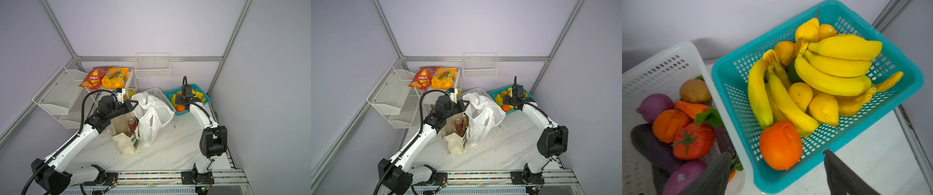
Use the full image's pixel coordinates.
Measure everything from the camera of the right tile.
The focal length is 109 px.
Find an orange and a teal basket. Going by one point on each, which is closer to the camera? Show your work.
Orange: pixel (780, 143), depth ≈ 17.0 cm
Teal basket: pixel (721, 70), depth ≈ 24.4 cm
Compare the depths: 17.0 < 24.4
Closer to the camera: orange
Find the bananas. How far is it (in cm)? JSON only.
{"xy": [832, 67], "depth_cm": 19.0}
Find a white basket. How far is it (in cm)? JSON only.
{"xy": [672, 55], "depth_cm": 26.9}
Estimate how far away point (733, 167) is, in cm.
23.3
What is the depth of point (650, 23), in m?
0.267
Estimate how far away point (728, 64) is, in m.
0.250
